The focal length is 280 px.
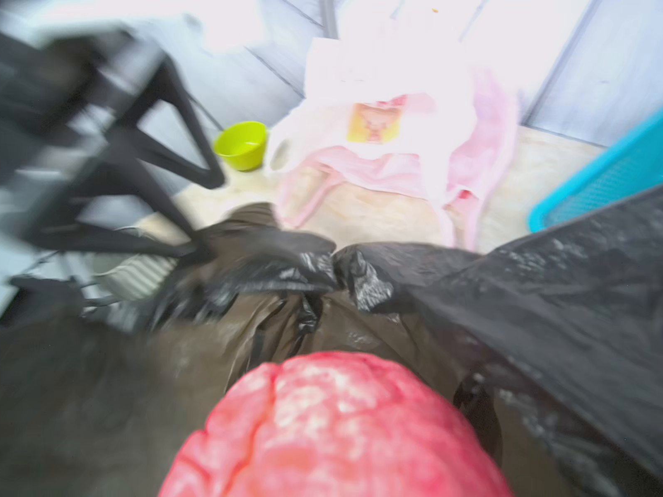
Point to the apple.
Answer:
(335, 430)

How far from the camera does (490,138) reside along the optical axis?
46.0 cm

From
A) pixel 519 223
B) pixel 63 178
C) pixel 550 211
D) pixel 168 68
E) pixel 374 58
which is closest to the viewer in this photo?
pixel 63 178

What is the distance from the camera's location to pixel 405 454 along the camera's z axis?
0.051 meters

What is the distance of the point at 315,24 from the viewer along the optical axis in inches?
26.88

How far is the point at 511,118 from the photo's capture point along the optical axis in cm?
46.3

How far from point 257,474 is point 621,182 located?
43.8 cm

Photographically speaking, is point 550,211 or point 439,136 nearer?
point 550,211

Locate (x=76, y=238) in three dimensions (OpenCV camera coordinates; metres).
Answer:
(-0.118, -0.004, 0.133)

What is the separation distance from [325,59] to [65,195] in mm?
452

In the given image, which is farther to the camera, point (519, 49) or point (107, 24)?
point (519, 49)

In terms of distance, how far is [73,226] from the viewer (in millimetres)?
132

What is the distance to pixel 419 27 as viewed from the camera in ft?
1.386

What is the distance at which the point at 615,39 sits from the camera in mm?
399

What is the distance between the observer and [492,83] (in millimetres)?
473

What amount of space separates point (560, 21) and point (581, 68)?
0.073 meters

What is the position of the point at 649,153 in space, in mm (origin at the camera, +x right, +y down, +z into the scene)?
(364, -101, 311)

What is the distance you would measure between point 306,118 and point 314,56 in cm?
10.8
